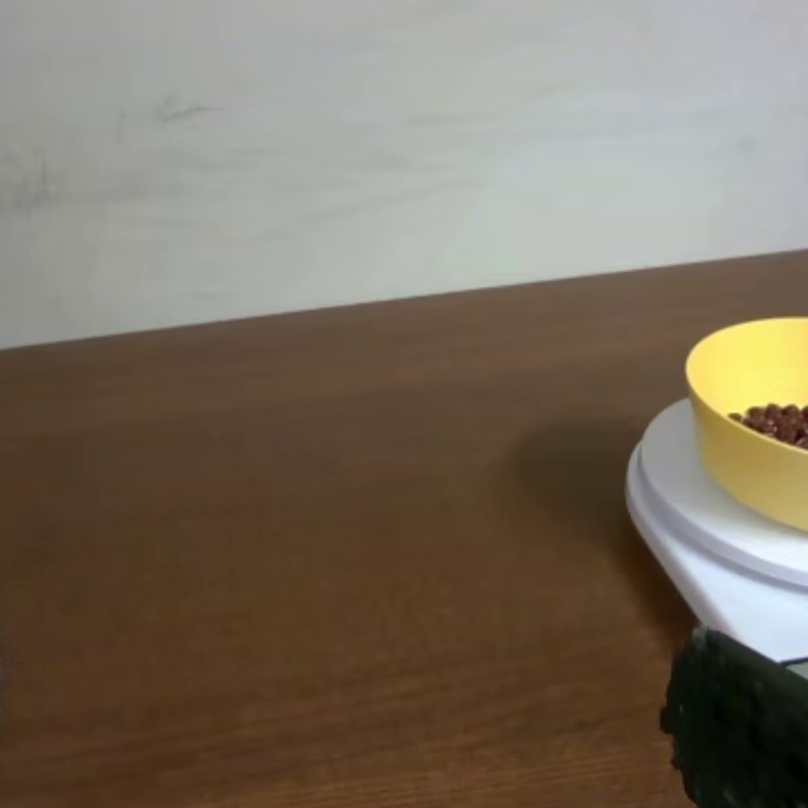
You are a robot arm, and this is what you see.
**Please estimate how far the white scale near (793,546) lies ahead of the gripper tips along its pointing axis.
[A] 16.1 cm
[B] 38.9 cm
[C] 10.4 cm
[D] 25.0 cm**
A

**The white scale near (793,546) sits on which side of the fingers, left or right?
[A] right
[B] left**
A

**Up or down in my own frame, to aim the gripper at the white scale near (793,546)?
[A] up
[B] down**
B

